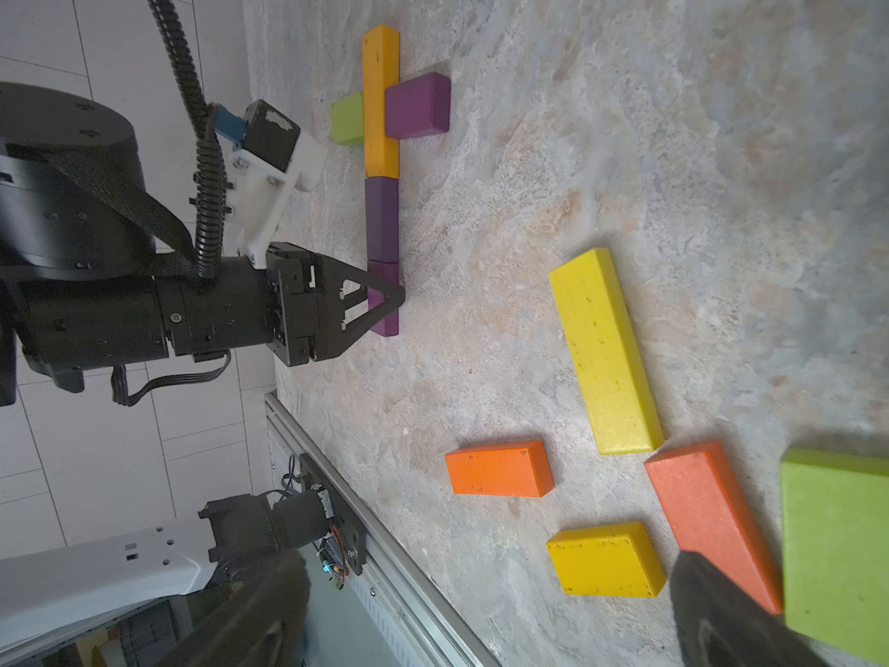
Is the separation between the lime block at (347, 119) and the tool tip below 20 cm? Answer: No.
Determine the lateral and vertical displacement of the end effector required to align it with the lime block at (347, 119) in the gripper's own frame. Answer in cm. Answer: Go 12.4 cm to the left and 11.3 cm up.
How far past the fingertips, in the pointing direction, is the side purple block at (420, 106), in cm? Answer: 22.8 cm.
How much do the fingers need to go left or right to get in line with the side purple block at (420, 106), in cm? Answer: That's 4.8 cm to the left.
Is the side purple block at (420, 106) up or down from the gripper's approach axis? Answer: The gripper should go up.
